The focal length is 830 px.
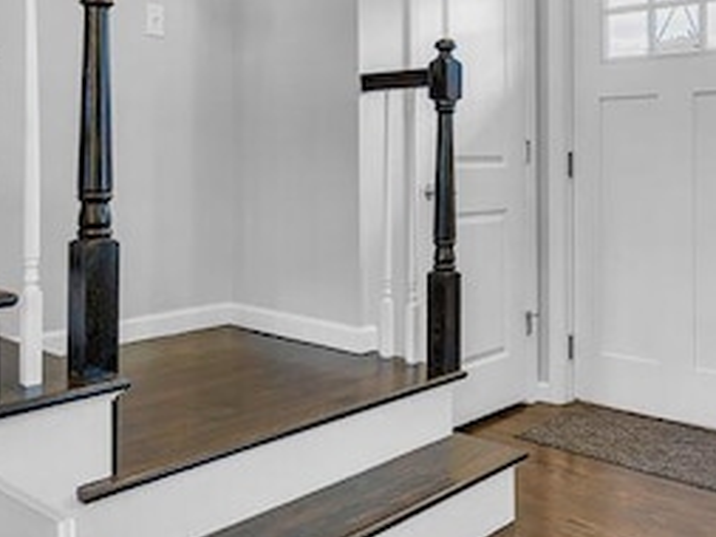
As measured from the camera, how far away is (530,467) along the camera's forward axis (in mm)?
3020

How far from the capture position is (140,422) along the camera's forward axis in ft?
7.18

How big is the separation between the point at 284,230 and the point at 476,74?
1.00 m

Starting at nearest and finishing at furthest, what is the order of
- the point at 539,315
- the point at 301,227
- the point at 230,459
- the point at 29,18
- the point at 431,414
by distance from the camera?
the point at 29,18, the point at 230,459, the point at 431,414, the point at 301,227, the point at 539,315

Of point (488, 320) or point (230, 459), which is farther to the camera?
point (488, 320)

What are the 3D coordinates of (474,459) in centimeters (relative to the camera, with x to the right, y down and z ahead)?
(34, 54, 250)

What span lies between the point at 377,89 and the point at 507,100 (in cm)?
87

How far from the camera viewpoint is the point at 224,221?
11.0 feet

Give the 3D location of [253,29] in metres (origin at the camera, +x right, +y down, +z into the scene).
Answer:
(-0.41, -0.95, 3.19)

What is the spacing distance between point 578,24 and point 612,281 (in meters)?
1.13

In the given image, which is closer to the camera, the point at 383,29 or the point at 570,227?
the point at 383,29

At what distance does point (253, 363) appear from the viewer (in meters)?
2.80

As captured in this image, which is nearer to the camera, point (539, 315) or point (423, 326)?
point (423, 326)

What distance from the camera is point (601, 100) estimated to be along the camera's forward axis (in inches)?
136

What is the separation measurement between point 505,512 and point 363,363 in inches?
24.9

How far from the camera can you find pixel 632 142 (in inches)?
134

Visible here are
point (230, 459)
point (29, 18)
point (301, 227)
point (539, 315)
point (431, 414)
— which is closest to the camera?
point (29, 18)

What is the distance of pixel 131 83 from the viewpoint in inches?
119

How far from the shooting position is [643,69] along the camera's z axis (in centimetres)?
332

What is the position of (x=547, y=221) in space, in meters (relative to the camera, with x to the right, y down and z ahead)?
(0.84, -0.22, 3.62)

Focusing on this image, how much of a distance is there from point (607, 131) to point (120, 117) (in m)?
1.98

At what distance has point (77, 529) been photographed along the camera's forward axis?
1807 mm

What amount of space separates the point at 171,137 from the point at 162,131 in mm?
42
